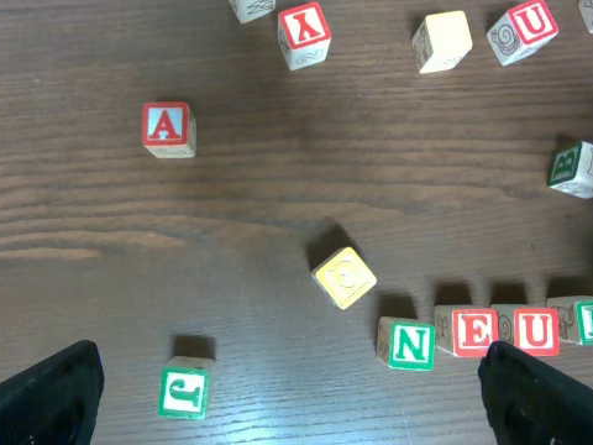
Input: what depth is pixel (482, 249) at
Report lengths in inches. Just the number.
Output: 11.9
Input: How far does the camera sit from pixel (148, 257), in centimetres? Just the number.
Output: 28.3
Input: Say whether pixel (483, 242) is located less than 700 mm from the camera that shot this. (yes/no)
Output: yes
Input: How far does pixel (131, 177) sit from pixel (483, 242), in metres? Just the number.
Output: 0.264
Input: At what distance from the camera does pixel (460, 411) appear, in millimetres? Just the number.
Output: 287
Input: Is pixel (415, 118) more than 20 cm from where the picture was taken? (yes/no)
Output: yes
